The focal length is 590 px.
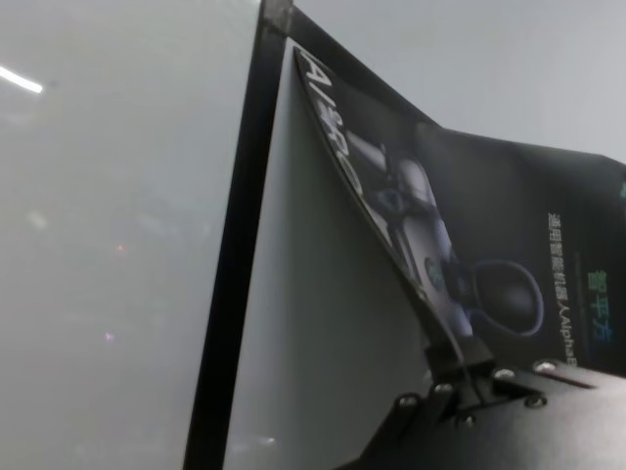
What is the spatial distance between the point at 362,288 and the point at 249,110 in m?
0.092

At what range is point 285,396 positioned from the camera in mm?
221

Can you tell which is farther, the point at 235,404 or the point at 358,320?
the point at 358,320

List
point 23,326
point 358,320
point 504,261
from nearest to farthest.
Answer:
point 23,326 < point 504,261 < point 358,320

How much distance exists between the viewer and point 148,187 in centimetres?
18.7

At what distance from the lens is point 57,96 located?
0.554 ft

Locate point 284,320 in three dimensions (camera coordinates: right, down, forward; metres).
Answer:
(-0.014, 0.028, 0.225)

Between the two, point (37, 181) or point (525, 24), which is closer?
point (37, 181)

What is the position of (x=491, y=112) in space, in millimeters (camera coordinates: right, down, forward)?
(109, -85, 375)

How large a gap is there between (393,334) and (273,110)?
11.7cm

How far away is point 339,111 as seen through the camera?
24.4 cm

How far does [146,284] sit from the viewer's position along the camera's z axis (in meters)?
0.183

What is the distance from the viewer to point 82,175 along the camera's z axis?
0.172 m

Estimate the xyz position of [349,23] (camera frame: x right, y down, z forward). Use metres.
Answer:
(0.014, -0.103, 0.274)

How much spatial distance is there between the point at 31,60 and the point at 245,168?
0.078m

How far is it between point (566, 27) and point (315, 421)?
41.9 cm

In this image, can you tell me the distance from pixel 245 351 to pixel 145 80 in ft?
0.318

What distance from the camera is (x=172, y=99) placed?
197mm

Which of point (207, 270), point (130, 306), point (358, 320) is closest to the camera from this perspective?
point (130, 306)

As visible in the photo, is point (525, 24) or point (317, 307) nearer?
point (317, 307)

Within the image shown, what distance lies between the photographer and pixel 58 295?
163 mm

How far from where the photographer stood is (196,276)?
7.74 inches

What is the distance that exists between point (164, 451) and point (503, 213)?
0.503ft
